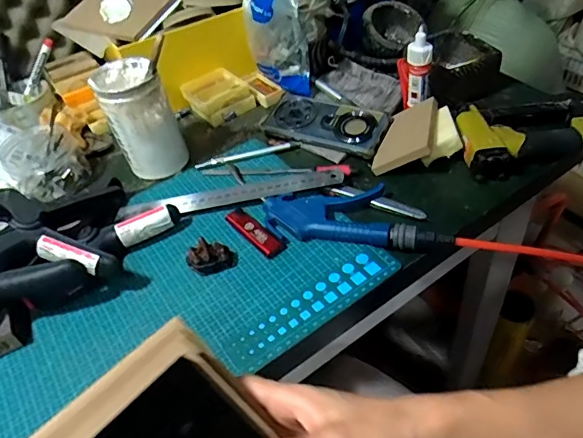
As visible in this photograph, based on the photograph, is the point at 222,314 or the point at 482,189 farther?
the point at 482,189

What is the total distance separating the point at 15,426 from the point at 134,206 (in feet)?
0.818

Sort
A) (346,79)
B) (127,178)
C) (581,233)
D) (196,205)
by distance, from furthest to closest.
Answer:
(581,233)
(346,79)
(127,178)
(196,205)

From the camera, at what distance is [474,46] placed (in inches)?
26.63

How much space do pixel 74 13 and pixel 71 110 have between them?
13.2 cm

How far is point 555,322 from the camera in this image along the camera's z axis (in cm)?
111.2

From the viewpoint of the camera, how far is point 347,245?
1.657ft

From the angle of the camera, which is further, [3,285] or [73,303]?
[73,303]

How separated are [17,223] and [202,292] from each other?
0.588 feet

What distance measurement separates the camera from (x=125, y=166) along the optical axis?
657 millimetres

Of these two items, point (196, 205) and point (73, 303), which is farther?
point (196, 205)

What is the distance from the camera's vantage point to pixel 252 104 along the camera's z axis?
2.344ft

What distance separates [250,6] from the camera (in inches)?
26.43

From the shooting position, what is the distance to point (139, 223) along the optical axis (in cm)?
53.2

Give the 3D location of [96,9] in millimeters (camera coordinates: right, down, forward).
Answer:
(-266, -291, 696)

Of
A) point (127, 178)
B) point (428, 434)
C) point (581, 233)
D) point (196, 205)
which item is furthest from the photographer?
point (581, 233)

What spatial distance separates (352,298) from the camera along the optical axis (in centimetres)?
46.0

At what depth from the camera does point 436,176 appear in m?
0.567

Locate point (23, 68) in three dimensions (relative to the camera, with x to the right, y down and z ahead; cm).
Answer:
(-38.5, -21.8, 74.5)

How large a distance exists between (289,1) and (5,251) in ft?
1.371

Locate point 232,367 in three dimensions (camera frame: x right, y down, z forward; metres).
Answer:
(-0.050, 0.132, 0.426)

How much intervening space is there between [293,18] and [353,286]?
0.365 metres

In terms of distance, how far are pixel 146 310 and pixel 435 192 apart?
34.3 cm
